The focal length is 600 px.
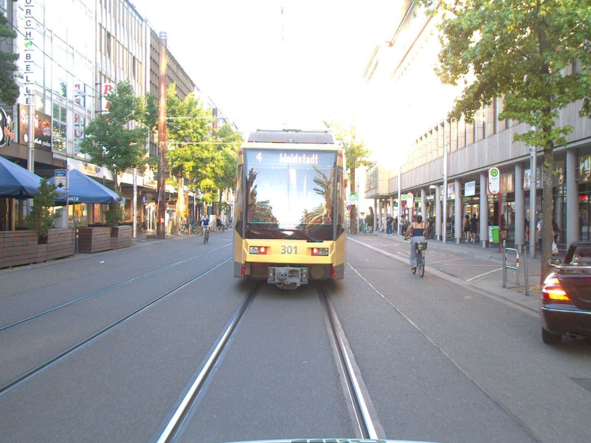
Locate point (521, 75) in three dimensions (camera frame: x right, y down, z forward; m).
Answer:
(5.95, -3.68, 15.61)

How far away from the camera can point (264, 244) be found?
11343 mm

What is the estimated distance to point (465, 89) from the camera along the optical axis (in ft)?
50.3

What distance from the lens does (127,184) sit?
39.4 m

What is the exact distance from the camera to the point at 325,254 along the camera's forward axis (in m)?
11.4

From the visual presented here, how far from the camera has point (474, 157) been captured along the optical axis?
31686 millimetres

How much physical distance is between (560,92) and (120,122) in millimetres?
22435

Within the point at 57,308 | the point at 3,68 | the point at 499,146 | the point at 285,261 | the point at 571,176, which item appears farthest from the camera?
the point at 499,146

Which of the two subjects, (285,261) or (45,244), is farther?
(45,244)

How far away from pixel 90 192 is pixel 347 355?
71.3 ft

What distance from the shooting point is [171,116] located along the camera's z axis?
1753 inches

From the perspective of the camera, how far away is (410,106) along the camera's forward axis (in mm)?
49955

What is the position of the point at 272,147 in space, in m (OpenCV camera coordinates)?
(-0.47, -1.41, 11.86)

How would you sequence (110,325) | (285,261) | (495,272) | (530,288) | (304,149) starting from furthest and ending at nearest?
(495,272) → (530,288) → (304,149) → (285,261) → (110,325)

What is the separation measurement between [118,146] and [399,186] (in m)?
29.4

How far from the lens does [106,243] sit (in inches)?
1016

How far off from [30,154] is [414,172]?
32199mm

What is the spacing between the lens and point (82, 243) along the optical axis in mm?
23953

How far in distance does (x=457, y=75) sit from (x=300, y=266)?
19.3 feet

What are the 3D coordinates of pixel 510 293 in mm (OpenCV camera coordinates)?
(4788, 1533, 13188)

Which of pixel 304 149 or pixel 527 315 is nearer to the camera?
pixel 527 315

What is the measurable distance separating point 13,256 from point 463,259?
16.0m
